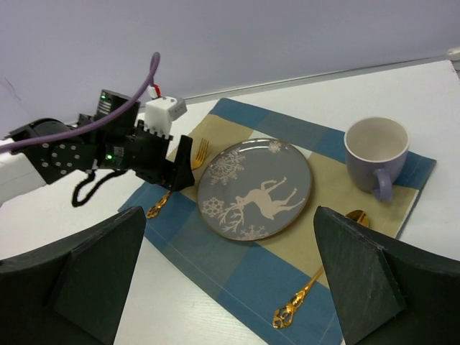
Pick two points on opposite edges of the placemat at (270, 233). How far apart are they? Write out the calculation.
Physical span ≈ 36.8 cm
Edges: (232, 313), (324, 126)
Span in pixels = √((324 − 232)² + (313 − 126)²) = 208 px
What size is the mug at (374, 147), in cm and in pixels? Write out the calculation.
Physical span ≈ 10.9 cm
Edges: (360, 188), (385, 118)
Span in pixels = √((385 − 360)² + (188 − 118)²) = 74 px
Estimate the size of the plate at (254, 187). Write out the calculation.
Physical span ≈ 20.8 cm
Edges: (198, 207), (310, 171)
Span in pixels = √((310 − 198)² + (207 − 171)²) = 118 px
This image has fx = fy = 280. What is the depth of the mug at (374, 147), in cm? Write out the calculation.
Distance = focal length × physical span / span in pixels = 280 × 10.9 / 74 = 41.2 cm
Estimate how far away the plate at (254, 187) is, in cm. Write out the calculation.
Distance = focal length × physical span / span in pixels = 280 × 20.8 / 118 = 49.4 cm
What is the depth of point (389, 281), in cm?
7.7
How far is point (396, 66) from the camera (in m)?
0.592
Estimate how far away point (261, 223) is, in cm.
46.7
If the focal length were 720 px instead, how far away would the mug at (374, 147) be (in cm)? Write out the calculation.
Distance = focal length × physical span / span in pixels = 720 × 10.9 / 74 = 106.1 cm
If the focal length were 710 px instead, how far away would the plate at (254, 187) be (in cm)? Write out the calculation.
Distance = focal length × physical span / span in pixels = 710 × 20.8 / 118 = 125.2 cm
